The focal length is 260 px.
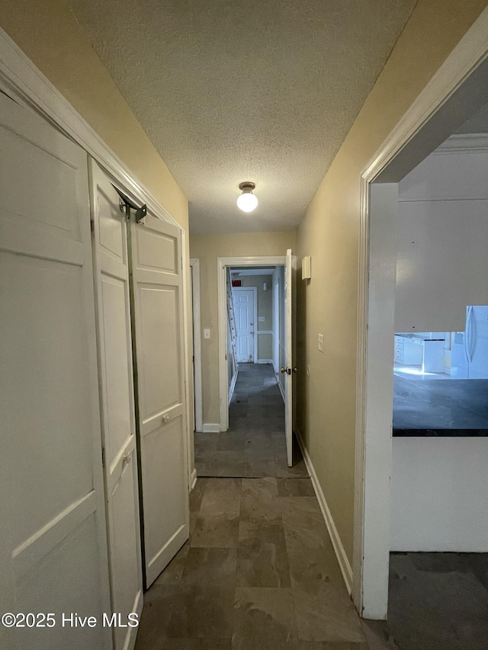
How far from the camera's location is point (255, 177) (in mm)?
1806

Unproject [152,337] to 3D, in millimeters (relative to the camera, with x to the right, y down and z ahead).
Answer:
(-487, 65, 1362)

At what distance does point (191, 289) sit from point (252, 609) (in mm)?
2661

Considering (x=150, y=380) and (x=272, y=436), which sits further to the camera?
(x=272, y=436)

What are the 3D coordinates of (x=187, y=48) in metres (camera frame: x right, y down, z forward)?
(-0.19, -0.95, 0.89)

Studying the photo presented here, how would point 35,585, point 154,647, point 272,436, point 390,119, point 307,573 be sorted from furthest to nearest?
point 272,436 → point 307,573 → point 154,647 → point 390,119 → point 35,585

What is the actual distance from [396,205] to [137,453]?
166 cm

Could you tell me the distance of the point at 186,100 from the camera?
1.12m

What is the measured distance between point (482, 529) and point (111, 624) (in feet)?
6.52

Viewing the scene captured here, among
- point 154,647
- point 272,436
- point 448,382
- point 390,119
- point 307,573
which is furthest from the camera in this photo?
point 272,436

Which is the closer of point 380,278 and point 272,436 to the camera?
point 380,278

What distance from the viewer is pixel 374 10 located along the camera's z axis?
2.53 feet

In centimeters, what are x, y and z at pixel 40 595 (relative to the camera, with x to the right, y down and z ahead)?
(-52, 69, 65)

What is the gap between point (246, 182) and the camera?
6.10 ft

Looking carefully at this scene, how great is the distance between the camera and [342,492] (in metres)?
1.48

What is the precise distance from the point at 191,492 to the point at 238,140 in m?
2.52

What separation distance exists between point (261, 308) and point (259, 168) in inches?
206

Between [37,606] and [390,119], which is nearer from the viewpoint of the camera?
[37,606]

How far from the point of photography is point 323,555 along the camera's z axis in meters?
1.54

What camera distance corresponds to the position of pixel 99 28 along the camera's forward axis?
0.82 m

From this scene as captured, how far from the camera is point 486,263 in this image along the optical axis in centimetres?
134

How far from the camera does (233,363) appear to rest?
5.22 meters

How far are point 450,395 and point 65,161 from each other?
93.5 inches
